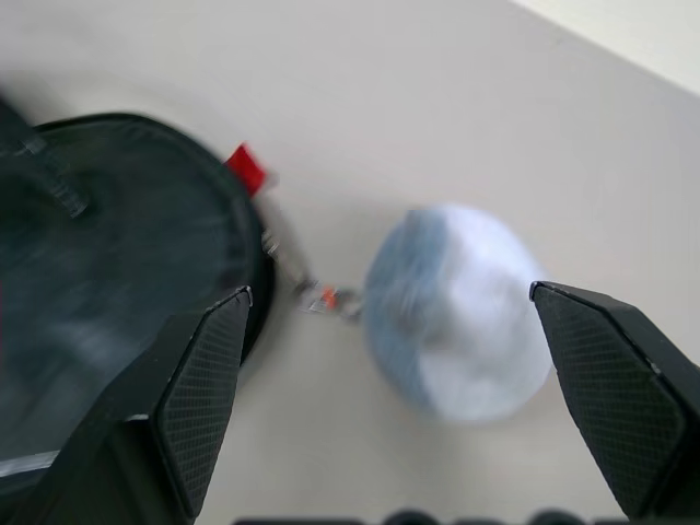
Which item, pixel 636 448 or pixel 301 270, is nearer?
pixel 636 448

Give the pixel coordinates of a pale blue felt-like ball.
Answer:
(459,312)

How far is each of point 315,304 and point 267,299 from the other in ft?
0.072

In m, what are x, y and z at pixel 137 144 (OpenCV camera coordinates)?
(-0.105, -0.060, 0.212)

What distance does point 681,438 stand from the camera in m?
0.060

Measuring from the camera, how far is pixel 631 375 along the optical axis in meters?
0.068

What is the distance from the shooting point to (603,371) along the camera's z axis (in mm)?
76

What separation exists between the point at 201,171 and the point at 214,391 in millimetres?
152

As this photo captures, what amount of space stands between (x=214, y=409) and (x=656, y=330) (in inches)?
3.13

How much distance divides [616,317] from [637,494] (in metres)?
0.028

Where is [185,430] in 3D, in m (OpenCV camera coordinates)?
(-0.025, 0.026, 0.066)

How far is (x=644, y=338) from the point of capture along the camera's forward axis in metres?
0.070

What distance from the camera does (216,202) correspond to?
19.9 centimetres

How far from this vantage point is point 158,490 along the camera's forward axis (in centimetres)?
6.3

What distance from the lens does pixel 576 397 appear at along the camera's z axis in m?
0.086

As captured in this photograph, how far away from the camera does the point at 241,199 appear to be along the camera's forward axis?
0.656 ft

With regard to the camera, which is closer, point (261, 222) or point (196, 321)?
point (196, 321)

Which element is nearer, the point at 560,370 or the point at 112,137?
the point at 560,370
